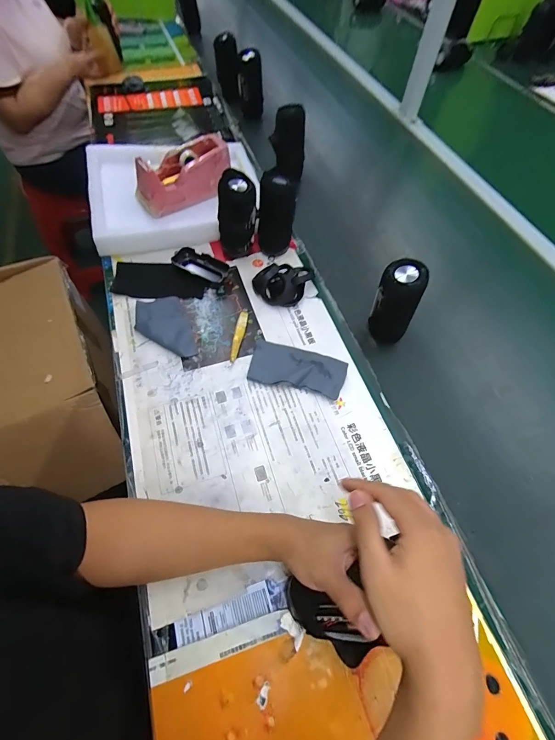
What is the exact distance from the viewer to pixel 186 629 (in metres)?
0.378

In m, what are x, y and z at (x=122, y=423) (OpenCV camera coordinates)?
(-0.235, 0.081, 0.508)

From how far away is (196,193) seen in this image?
0.716m

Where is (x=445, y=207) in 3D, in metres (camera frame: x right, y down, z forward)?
(0.567, -0.548, 1.125)

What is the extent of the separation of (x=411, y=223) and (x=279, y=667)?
4.092ft

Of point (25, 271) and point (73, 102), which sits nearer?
point (25, 271)

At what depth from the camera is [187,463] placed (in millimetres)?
472

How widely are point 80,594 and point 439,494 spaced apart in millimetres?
448

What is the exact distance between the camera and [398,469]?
0.474m

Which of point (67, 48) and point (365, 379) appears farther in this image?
point (67, 48)

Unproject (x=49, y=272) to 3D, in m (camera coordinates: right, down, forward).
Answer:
(-0.493, -0.210, 0.721)

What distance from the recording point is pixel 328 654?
36.9 cm

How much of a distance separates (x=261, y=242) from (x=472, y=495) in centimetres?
57.1

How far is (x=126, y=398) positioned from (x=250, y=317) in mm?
248

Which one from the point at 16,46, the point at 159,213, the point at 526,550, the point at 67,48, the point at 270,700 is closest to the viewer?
the point at 270,700

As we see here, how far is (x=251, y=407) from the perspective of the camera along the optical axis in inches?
20.43

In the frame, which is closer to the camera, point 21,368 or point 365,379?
point 365,379

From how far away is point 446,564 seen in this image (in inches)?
10.05

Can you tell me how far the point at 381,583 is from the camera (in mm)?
259

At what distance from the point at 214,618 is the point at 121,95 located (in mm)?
1378

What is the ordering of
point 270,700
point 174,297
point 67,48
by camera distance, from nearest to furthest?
point 270,700
point 174,297
point 67,48

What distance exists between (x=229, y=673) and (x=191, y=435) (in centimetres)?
27.5

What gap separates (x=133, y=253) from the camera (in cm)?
67.0
